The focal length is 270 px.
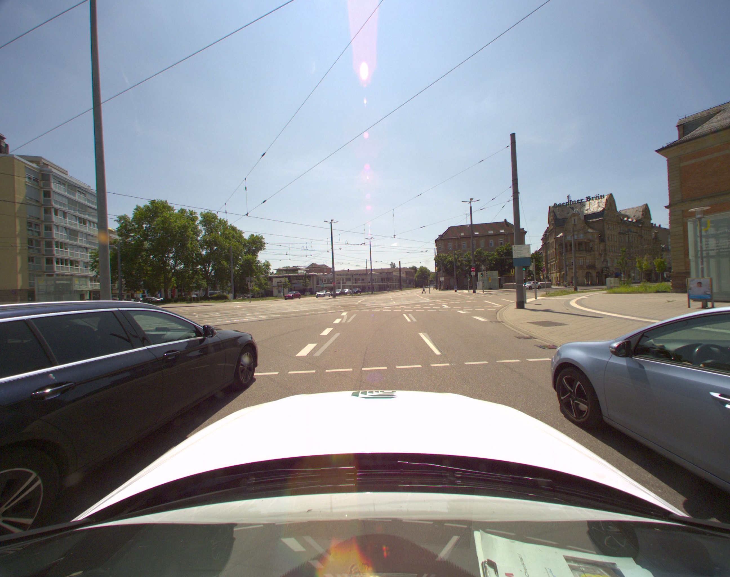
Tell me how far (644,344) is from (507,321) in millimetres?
9949

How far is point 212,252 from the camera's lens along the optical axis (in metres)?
65.8

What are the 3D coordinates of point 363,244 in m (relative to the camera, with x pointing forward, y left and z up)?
(25.60, 0.61, 3.91)

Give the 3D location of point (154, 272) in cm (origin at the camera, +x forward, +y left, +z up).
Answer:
(5178, 4084, 266)

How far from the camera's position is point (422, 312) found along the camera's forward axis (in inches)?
630

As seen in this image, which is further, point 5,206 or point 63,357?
point 5,206

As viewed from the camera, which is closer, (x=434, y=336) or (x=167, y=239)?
(x=434, y=336)

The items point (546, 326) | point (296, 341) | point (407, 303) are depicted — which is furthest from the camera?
point (407, 303)

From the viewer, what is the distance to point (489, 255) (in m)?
75.4

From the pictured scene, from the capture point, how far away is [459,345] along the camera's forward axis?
714 cm

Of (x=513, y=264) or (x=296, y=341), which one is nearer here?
(x=296, y=341)

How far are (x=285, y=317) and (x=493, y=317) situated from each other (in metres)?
10.4

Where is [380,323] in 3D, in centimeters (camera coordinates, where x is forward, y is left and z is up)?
(1167, -45, -154)

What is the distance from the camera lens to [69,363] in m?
2.16

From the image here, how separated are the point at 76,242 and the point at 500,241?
3798 inches

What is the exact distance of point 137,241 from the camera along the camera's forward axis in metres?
50.5

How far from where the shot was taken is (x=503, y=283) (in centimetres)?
7954

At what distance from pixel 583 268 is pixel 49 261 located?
374ft

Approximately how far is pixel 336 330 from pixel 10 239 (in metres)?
59.8

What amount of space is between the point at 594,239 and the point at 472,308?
81372 mm

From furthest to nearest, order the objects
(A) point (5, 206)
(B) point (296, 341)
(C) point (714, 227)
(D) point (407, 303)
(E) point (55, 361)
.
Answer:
(A) point (5, 206), (D) point (407, 303), (C) point (714, 227), (B) point (296, 341), (E) point (55, 361)

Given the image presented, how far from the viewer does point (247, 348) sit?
4541 mm

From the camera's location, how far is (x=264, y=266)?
238ft
